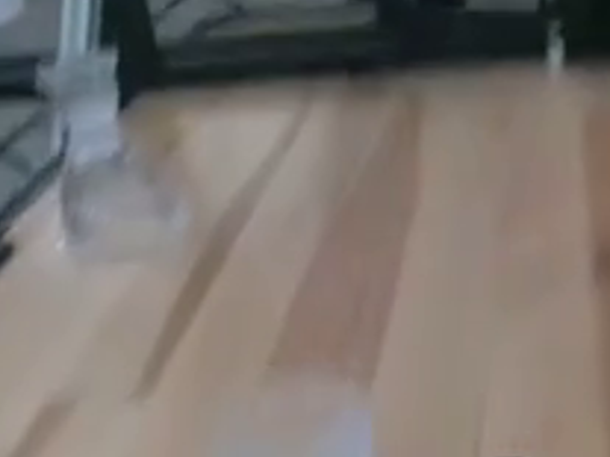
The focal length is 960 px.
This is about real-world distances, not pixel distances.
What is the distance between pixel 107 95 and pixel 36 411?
0.179 m

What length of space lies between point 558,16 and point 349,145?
0.191 m

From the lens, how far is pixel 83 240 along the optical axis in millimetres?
537

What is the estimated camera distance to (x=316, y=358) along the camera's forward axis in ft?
1.288

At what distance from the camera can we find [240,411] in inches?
14.59

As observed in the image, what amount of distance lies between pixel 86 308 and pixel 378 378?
162 mm

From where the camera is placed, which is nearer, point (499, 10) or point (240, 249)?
point (240, 249)

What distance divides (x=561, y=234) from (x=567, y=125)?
0.139 meters

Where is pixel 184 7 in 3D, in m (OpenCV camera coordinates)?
(-0.090, -0.171, 0.802)

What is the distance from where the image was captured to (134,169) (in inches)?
20.94

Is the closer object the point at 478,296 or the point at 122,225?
the point at 478,296

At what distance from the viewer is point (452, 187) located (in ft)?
1.700

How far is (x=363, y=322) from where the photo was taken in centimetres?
41.0

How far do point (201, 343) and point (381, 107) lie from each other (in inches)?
10.92

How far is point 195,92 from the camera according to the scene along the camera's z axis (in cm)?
74.0

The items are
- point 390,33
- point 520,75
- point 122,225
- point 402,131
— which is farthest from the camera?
point 390,33

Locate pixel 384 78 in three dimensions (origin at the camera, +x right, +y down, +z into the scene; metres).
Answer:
(0.059, -0.106, 0.701)

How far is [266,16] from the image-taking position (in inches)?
32.86

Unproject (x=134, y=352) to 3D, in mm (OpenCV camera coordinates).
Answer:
(-72, 54, 423)

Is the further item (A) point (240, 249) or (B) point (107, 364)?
(A) point (240, 249)

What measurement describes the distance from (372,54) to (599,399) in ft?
1.384

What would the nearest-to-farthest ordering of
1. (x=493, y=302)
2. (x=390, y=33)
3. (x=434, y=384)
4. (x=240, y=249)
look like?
(x=434, y=384)
(x=493, y=302)
(x=240, y=249)
(x=390, y=33)

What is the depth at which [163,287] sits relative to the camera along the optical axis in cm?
47.3
